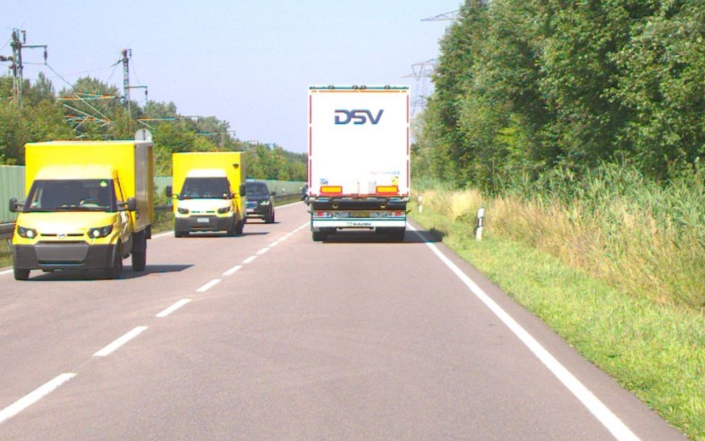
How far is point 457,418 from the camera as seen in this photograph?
15.2m

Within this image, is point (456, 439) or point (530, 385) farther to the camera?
point (530, 385)

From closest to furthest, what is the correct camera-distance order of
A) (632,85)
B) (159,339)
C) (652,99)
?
1. (159,339)
2. (652,99)
3. (632,85)

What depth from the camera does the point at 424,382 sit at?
17.9 metres

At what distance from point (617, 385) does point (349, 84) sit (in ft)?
133

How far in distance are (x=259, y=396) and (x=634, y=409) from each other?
2.63 m

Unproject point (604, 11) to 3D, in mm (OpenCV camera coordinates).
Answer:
(5938, -4899, 55251)

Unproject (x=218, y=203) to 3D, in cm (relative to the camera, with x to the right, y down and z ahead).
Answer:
(-389, -50, 6796)

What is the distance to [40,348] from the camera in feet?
70.3

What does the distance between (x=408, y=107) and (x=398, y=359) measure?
127 ft

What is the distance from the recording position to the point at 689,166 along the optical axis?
152 feet

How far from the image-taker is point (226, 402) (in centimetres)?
1617

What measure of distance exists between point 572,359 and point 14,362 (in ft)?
15.3

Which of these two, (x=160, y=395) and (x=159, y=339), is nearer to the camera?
(x=160, y=395)

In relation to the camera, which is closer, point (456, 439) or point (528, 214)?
point (456, 439)

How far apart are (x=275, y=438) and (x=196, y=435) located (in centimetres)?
48

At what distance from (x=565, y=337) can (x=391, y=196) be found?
116 feet

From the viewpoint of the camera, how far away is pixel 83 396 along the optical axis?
1667cm

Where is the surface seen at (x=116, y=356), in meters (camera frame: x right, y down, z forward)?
(-2.05, 1.18, 20.45)

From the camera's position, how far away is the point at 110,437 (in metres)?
14.1

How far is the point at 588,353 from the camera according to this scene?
20.6 meters

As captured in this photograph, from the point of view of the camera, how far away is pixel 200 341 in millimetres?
22255

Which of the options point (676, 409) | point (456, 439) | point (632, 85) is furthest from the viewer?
point (632, 85)
